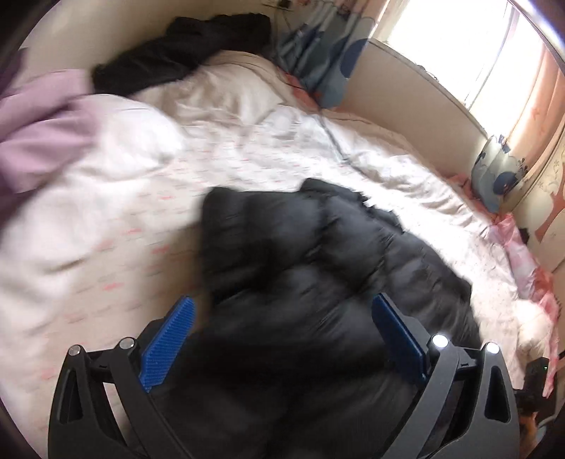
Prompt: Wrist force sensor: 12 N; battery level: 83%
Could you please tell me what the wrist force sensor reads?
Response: The wrist force sensor reads 12 N.

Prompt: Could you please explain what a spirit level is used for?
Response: A spirit level is used to check whether a surface is perfectly horizontal or vertical.

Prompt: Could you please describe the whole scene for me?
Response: A black piece of fabric, which looks like a garment, is spread on a bed with a pale patterned sheet. Gripper jaws with blue pads are visible at the bottom, and other fabrics lie around the bed. Patterned curtains hang by a bright window in the background.

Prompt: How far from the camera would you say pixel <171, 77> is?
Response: Roughly 15.7 in

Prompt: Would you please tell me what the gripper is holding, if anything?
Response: Nothing; it appears open and empty

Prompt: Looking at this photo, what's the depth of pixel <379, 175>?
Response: Roughly 24.1 in

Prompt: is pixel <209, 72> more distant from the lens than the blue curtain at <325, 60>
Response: No

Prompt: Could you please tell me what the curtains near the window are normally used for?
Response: Blocking light and giving privacy

